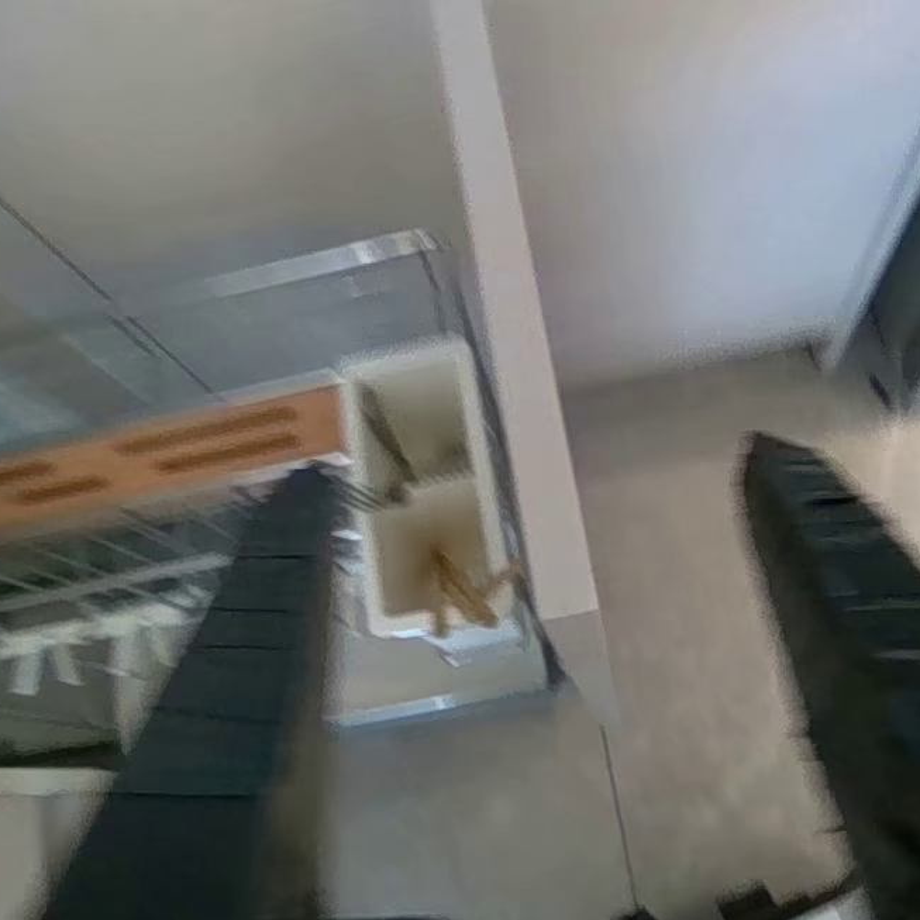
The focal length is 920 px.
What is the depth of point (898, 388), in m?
0.971
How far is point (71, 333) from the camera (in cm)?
65.1
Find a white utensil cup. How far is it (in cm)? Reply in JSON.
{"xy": [427, 521], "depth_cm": 49.5}
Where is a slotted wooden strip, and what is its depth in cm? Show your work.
Pixel: (81, 472)
Edges: (68, 441), (88, 524)
Span in pixels = sqrt((88 - 68)^2 + (524 - 441)^2) = 85 px
Actual span: about 5.1 cm
Distance = focal length * actual span / span in pixels = 920 * 5.1 / 85 = 55.2 cm
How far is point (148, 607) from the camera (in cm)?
60.5
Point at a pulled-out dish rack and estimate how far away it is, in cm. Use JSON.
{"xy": [138, 591], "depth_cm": 61.4}
